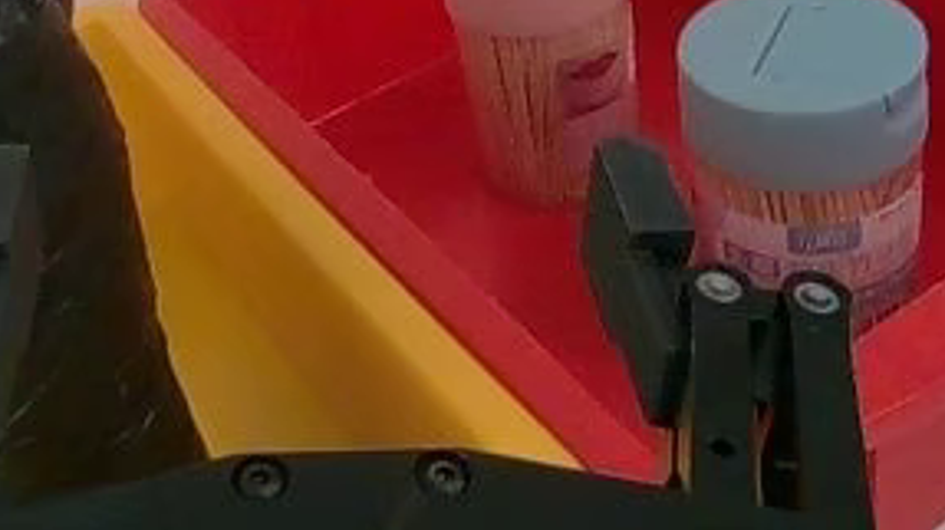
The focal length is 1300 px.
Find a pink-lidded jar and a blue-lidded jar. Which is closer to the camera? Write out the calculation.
Pink-lidded jar: pixel (535, 44), depth ≈ 33.8 cm
Blue-lidded jar: pixel (801, 139), depth ≈ 25.7 cm
Depths: 25.7 < 33.8
Answer: blue-lidded jar
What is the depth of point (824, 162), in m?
0.259
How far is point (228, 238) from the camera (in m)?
0.346
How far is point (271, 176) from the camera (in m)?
0.300
